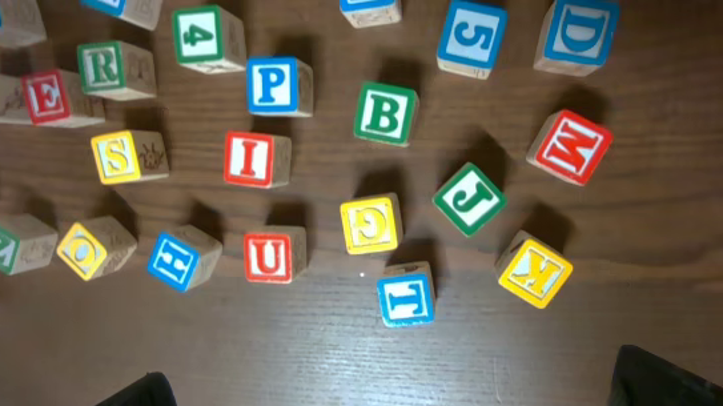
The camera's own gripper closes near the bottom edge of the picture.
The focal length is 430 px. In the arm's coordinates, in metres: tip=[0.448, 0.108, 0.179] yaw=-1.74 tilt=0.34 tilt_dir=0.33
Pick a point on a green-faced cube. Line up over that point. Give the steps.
Green-faced cube: pixel (386, 113)
Going straight down, the gripper lands at: (427, 254)
Gap right in the picture ~ -0.022 m
Gap up in the picture ~ 0.083 m
Picture right, in the arm's axes = (cos(yaw), sin(yaw)) = (cos(-1.74), sin(-1.74)) = (-0.168, -0.986)
Picture up, in the arm's axes = (-sin(yaw), cos(yaw)) = (0.986, -0.168)
Move = gap right * picture right + gap up * picture up = -0.022 * (-0.168, -0.986) + 0.083 * (0.986, -0.168) = (0.086, 0.008) m
Target = tip + move = (0.448, 0.108) + (0.086, 0.008) = (0.534, 0.116) m
Length of the move = sqrt(0.086**2 + 0.008**2) = 0.086 m
Lined up before the move (within 0.02 m)? 0.086 >= 0.02, so no
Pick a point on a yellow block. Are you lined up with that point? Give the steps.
Yellow block: pixel (534, 277)
Going straight down, the gripper lands at: (427, 254)
Gap right in the picture ~ 0.061 m
Gap up in the picture ~ -0.006 m
Picture right, in the arm's axes = (cos(yaw), sin(yaw)) = (cos(-1.74), sin(-1.74)) = (-0.168, -0.986)
Picture up, in the arm's axes = (-sin(yaw), cos(yaw)) = (0.986, -0.168)
Move = gap right * picture right + gap up * picture up = 0.061 * (-0.168, -0.986) + (-0.006) * (0.986, -0.168) = (-0.016, -0.059) m
Target = tip + move = (0.448, 0.108) + (-0.016, -0.059) = (0.432, 0.049) m
Length of the move = sqrt((-0.016)**2 + (-0.059)**2) = 0.061 m
Lined up (within 0.02 m)? 0.061 >= 0.02, so no
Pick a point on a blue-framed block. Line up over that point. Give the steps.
Blue-framed block: pixel (454, 31)
Going straight down, the gripper lands at: (427, 254)
Gap right in the picture ~ 0.013 m
Gap up in the picture ~ 0.124 m
Picture right, in the arm's axes = (cos(yaw), sin(yaw)) = (cos(-1.74), sin(-1.74)) = (-0.168, -0.986)
Picture up, in the arm's axes = (-sin(yaw), cos(yaw)) = (0.986, -0.168)
Move = gap right * picture right + gap up * picture up = 0.013 * (-0.168, -0.986) + 0.124 * (0.986, -0.168) = (0.120, -0.034) m
Target = tip + move = (0.448, 0.108) + (0.120, -0.034) = (0.568, 0.074) m
Length of the move = sqrt(0.120**2 + (-0.034)**2) = 0.125 m
Lined up before the move (within 0.02 m)? 0.125 >= 0.02, so no
